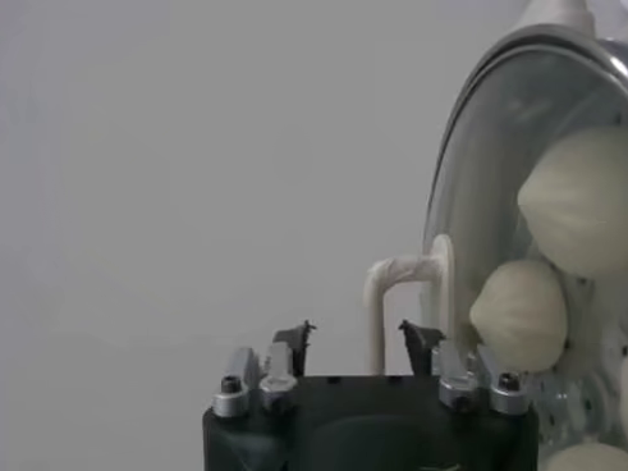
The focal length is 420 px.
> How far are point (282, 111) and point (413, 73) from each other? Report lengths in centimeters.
17.5 cm
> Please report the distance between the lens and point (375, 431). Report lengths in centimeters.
13.2 cm
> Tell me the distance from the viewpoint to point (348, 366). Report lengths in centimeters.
50.7 cm
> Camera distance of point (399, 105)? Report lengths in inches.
20.8 in
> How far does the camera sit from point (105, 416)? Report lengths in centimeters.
49.8 cm
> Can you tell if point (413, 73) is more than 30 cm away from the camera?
yes
